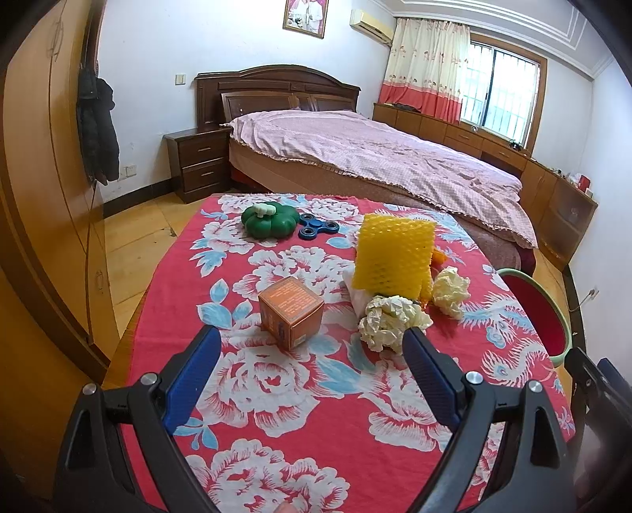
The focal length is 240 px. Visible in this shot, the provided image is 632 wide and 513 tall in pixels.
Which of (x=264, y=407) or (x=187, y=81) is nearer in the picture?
(x=264, y=407)

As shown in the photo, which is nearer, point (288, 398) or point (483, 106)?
point (288, 398)

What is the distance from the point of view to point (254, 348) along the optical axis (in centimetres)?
22.4

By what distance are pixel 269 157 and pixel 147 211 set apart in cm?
103.1

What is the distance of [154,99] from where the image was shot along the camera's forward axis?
3.979ft

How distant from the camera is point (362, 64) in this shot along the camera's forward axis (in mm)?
2385

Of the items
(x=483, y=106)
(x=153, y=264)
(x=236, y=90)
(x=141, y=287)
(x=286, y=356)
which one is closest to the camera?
(x=286, y=356)

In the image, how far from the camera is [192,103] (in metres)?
1.461

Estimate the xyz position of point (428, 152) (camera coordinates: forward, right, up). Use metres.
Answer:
(1.515, 0.847, 0.803)

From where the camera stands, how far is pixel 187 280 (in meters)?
0.285

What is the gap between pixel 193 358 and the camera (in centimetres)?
7.9

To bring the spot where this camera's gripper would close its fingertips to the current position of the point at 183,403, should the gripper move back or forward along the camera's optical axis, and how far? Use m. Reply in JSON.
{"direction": "back", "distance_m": 0.065}

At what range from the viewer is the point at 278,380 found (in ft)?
0.659

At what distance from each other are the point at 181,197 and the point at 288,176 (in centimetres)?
92.8

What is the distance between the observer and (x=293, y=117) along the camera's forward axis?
5.690ft

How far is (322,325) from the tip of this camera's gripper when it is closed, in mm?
129

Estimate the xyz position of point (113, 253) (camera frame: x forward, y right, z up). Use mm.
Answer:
(1099, -1209, 44)

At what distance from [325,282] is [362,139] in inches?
60.04

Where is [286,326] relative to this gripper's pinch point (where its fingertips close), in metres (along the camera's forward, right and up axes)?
(0.076, -0.023, -0.022)

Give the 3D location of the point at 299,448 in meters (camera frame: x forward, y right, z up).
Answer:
(0.152, -0.011, -0.150)

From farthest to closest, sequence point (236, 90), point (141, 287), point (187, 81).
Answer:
point (236, 90), point (187, 81), point (141, 287)

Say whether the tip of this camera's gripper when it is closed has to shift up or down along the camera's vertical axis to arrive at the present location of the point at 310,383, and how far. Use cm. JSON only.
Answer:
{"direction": "down", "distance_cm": 7.7}

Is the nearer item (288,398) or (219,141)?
(288,398)

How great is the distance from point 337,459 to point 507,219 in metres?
0.917

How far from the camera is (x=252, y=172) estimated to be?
150.0 cm

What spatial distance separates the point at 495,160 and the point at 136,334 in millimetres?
3374

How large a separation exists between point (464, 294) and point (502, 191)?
1232mm
